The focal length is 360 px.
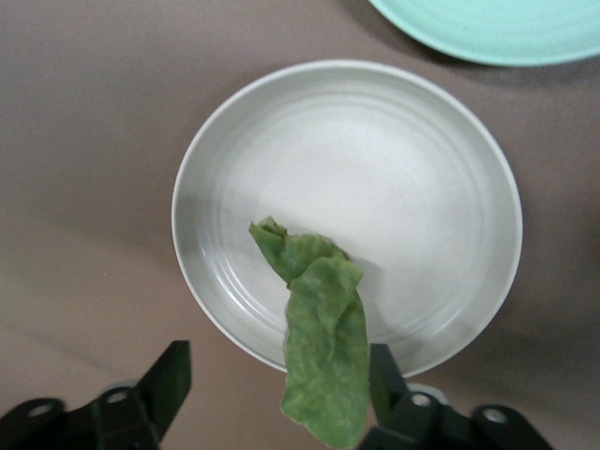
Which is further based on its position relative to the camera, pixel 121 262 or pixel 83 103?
pixel 121 262

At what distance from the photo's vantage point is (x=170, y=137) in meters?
0.228

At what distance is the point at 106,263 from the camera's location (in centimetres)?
27.3

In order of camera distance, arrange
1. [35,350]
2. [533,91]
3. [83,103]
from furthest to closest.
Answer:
[35,350]
[83,103]
[533,91]

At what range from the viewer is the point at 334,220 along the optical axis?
0.725 ft

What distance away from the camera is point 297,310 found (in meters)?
0.216

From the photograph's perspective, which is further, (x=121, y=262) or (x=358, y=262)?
(x=121, y=262)

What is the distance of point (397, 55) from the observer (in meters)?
0.188

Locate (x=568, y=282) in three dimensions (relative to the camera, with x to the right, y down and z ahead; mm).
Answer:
(156, 31, 211)

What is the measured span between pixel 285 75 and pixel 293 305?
0.127 m

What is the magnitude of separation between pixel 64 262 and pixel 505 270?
1.005ft

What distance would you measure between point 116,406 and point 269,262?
126mm

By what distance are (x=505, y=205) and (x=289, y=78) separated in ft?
0.414

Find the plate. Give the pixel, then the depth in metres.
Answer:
(375,169), 0.205 metres

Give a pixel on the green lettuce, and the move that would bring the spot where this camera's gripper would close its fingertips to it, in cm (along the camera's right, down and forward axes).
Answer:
(323,348), offset (2.3, 0.7, 4.8)

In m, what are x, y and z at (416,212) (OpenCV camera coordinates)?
(0.066, -0.010, 0.209)

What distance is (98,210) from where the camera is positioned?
0.257 m

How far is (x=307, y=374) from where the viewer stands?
0.218 m

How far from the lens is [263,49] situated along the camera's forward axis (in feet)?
0.655
